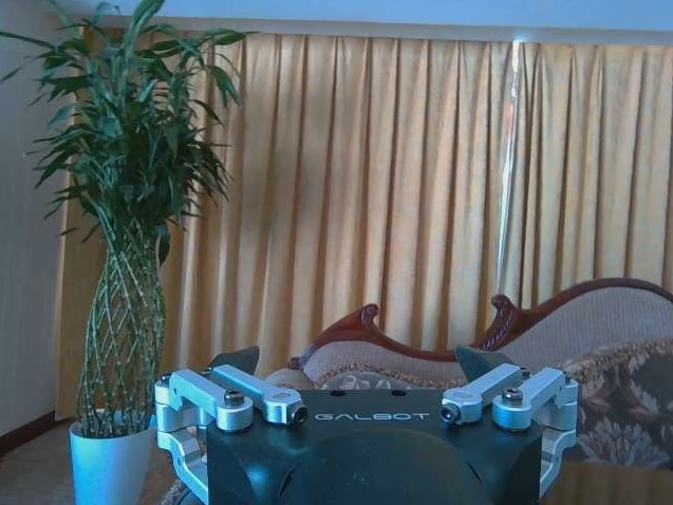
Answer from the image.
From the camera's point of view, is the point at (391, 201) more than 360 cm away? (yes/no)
No

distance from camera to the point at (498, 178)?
That's 231 cm.

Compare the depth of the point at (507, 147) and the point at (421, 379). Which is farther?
Probably the point at (507, 147).

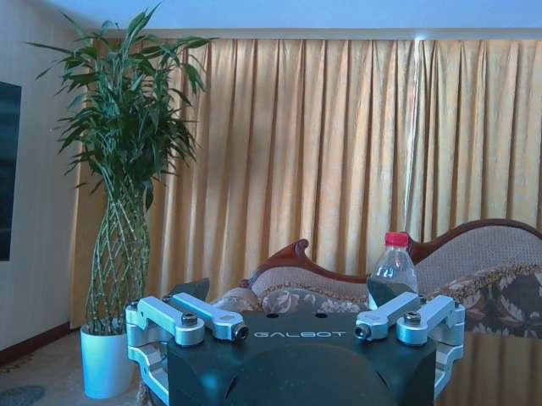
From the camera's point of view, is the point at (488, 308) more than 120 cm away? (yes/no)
Yes

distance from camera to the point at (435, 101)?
That's 240 cm.

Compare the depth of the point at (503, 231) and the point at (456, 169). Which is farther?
Probably the point at (456, 169).

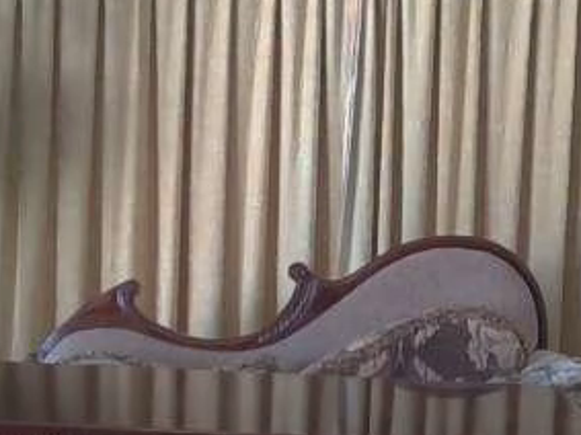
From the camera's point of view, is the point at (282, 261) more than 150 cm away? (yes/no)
Yes

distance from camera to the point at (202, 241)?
That's 320 cm.

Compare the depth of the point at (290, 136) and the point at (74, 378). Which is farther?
Probably the point at (290, 136).

